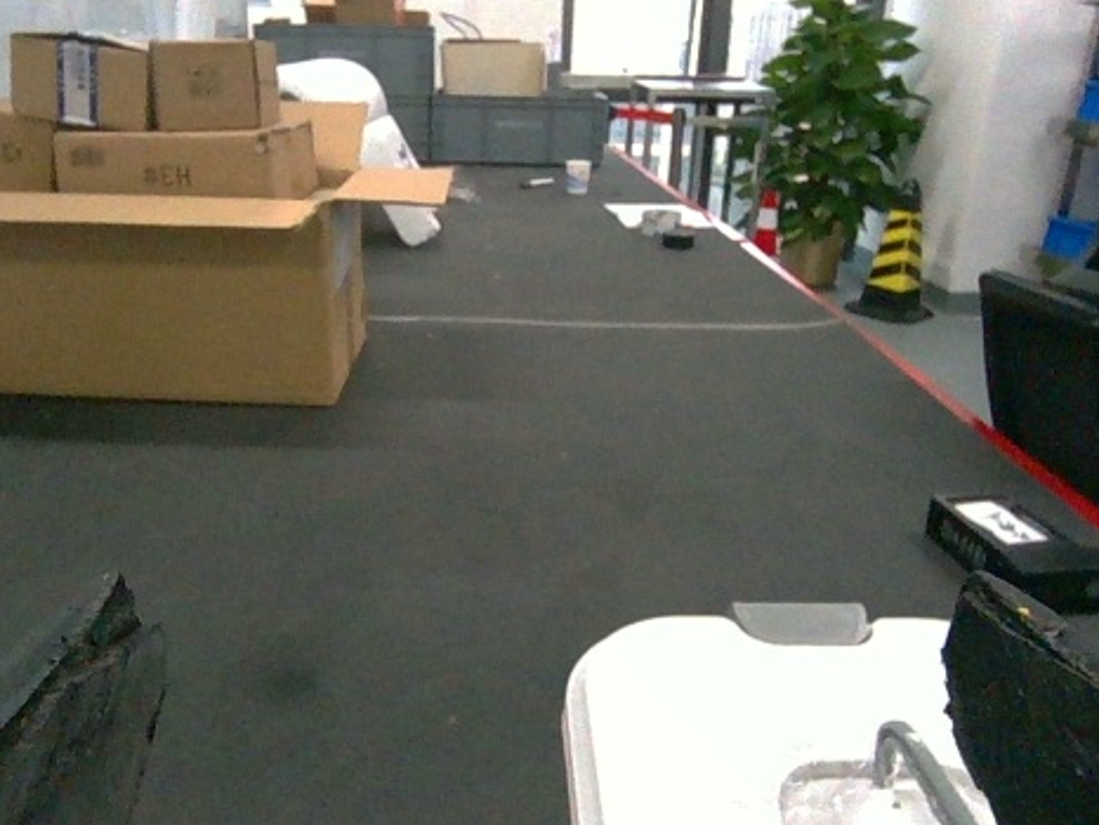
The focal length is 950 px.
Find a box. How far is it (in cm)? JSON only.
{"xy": [71, 78], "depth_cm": 106.2}
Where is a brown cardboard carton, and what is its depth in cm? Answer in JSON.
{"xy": [3, 144], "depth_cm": 106.5}
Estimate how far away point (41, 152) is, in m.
1.07
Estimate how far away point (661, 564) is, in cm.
82.3
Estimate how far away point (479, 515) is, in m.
0.90
